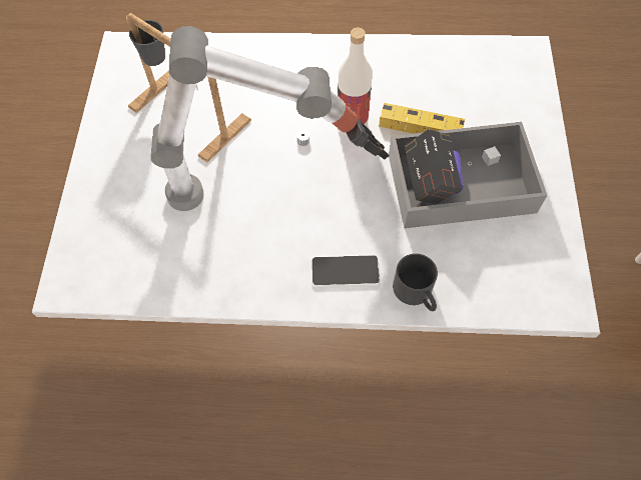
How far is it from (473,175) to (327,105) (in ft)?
1.57

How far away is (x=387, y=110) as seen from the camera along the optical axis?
61.80 inches

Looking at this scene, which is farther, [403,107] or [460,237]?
[403,107]

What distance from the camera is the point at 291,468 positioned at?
6.775 ft

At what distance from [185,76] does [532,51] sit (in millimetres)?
1000

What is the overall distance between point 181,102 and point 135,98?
508 mm

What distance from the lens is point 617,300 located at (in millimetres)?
2331

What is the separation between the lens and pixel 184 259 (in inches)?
56.18

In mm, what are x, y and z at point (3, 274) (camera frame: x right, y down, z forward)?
(-1181, 129, 2387)

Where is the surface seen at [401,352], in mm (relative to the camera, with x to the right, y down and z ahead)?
(275, 385, 2243)

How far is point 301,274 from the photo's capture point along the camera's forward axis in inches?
55.47

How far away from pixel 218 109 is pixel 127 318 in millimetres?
506

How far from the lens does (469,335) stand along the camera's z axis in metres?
2.27

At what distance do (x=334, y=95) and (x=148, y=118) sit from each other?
592 mm

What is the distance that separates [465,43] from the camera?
1.72 meters

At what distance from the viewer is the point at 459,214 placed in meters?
1.44

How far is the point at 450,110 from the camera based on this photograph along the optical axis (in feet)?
5.30

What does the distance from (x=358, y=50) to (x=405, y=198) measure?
325 millimetres

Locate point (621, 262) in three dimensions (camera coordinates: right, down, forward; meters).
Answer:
(1.085, 0.081, 2.400)
